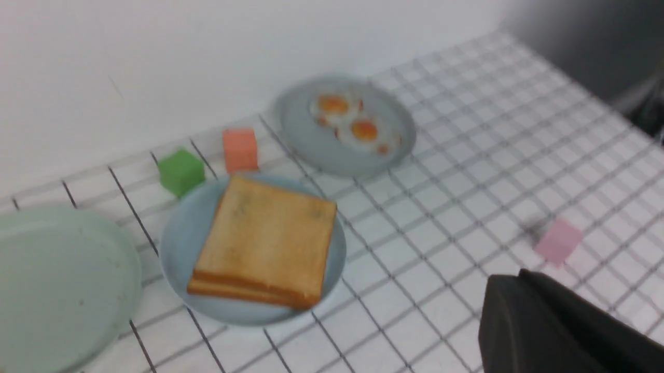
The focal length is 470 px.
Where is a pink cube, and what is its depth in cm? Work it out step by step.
Pixel: (561, 240)
Edges: (546, 259), (571, 226)
Size in pixels = √((571 - 546)² + (259 - 226)²) = 41 px
Real size ≈ 4.9 cm
Depth = focal length · real size / size in pixels = 470 · 4.9 / 41 = 56.2 cm
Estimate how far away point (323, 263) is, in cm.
45.7
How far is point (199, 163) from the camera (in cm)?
51.9
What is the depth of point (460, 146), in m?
0.69
